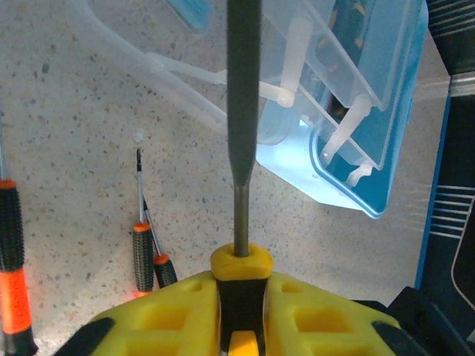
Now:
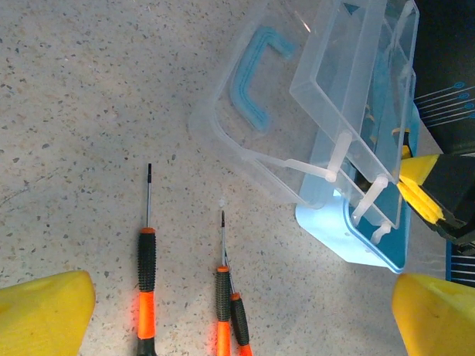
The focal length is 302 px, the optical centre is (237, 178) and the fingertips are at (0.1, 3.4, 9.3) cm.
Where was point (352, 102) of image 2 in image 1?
out of view
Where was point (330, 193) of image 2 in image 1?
[295, 123]
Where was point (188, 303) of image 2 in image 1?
[92, 273]
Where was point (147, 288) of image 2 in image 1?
[8, 267]
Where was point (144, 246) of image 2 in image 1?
out of view
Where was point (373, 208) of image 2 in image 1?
[350, 143]
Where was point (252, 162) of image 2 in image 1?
[165, 76]
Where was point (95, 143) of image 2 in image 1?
out of view
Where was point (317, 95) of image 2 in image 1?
out of view
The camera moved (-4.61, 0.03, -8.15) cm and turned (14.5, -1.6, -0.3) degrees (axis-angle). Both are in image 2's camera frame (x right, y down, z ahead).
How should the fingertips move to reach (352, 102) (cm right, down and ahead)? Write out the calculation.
Match in image 1: out of view, so can't triangulate
Depth by eye ≈ 23.6 cm
Right of the camera = (x - centre x) × depth / focal length = (352 - 237) × 23.6 / 302 = 9.0 cm
Down from the camera = (y - centre y) × depth / focal length = (102 - 178) × 23.6 / 302 = -5.9 cm
Offset = (right, down, depth) - fingertips = (9.0, -5.9, 23.6) - (0.1, 3.4, 9.3) = (8.9, -9.3, 14.3) cm
Would the fingertips close on that exact spot? no
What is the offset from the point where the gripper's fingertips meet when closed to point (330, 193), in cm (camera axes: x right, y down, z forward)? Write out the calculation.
Match in image 1: (295, 123)
Lens distortion: small
Corrected for the turn = (295, 123) rotated by (-14.5, 1.6, 0.3) degrees = (303, 200)
Disparity in x = 303 - 330 = -27 px
Pixels from centre = 303 - 237 = 66 px
Depth = (focal length × move right - pixels from centre × move ahead) / disparity = (302 × (-4.61) - 66 × (-8.15)) / (-27) = (-1392.22 - (-537.9)) / (-27) = -854.32 / (-27) = 31.6 cm
Right of the camera = (x - centre x) × depth / focal length = (330 - 237) × 31.6 / 302 = 9.7 cm
Down from the camera = (y - centre y) × depth / focal length = (193 - 178) × 31.6 / 302 = 1.6 cm
Offset = (right, down, depth) - fingertips = (9.7, 1.6, 31.6) - (0.1, 3.4, 9.3) = (9.6, -1.8, 22.3) cm
Would the fingertips close on that exact spot? no
